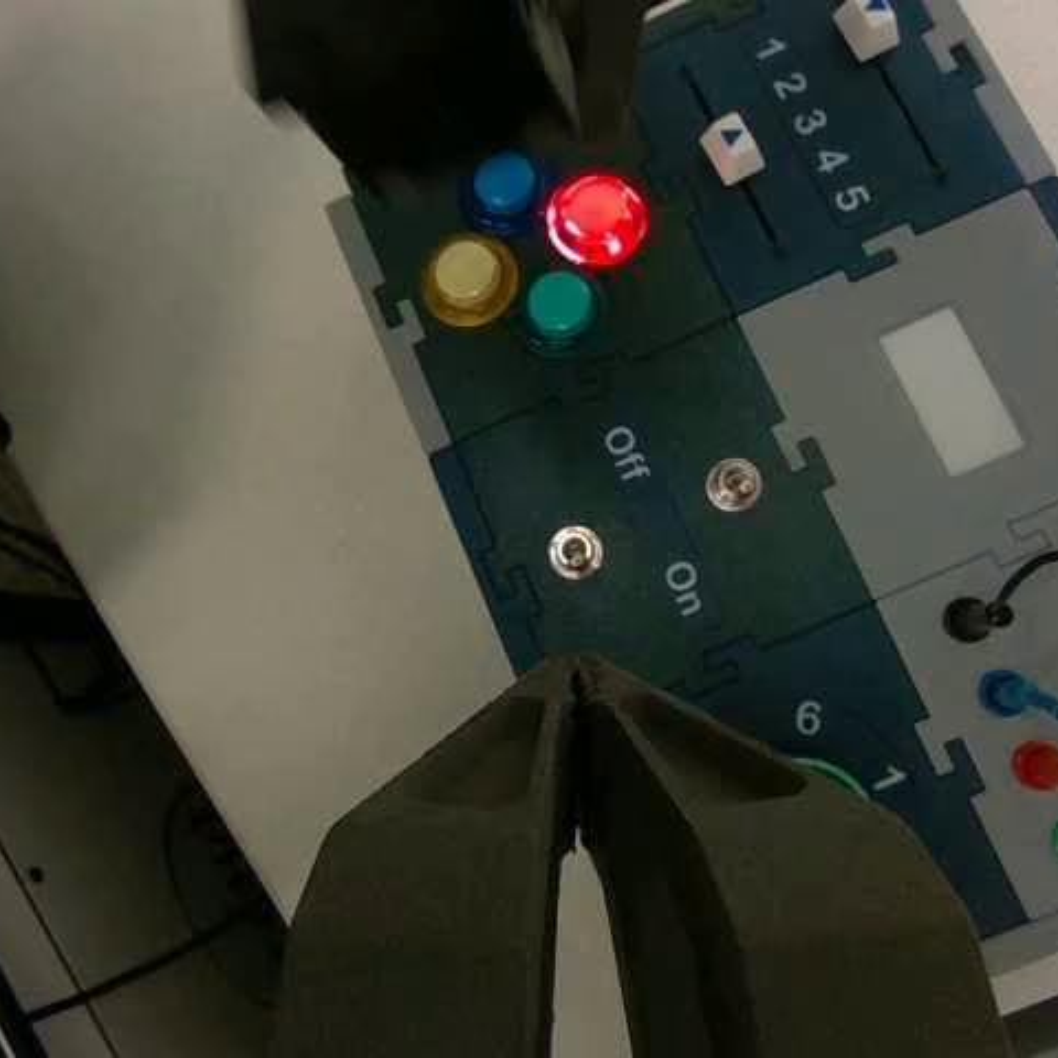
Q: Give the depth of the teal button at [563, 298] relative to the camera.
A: 29.9 centimetres
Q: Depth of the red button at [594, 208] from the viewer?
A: 30.2 centimetres
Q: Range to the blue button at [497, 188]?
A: 30.8 centimetres
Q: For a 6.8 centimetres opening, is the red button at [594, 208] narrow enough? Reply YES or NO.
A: YES
